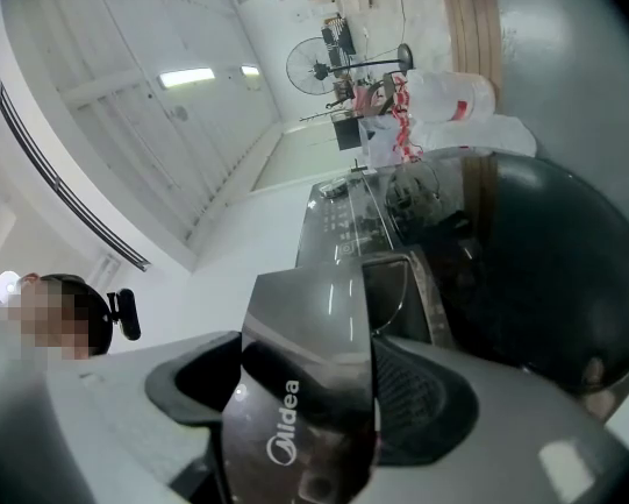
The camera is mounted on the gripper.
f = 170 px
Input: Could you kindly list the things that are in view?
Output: In view are a gripper, a dark appliance with a Midea-branded panel, a standing fan, white items with red markings, ceiling lights and a person with a blurred face.
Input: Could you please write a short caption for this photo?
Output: A gripper holds a dark Midea-branded panel at the front of a glossy appliance in a white room.
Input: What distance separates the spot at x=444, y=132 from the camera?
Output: 0.46m
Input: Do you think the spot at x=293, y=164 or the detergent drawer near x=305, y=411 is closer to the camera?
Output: the detergent drawer near x=305, y=411
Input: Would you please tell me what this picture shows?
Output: It is a sideways, wide-angle view of a gripper with black pads grasping a dark panel marked "Midea" on a shiny dark appliance, with a standing fan in the background and a person with a blurred face at the left.
